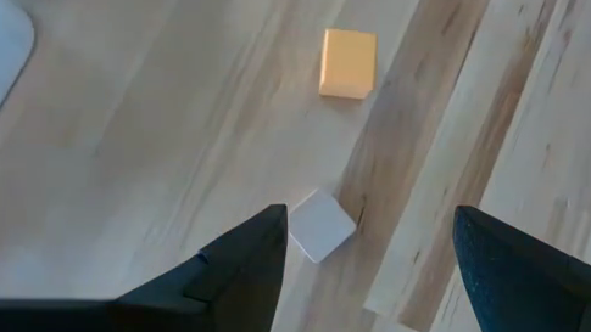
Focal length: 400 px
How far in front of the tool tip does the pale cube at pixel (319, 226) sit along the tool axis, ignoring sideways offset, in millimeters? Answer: Around 82 millimeters
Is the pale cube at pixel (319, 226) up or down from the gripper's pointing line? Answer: Down
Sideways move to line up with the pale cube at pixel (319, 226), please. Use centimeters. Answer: 2.2 centimeters left
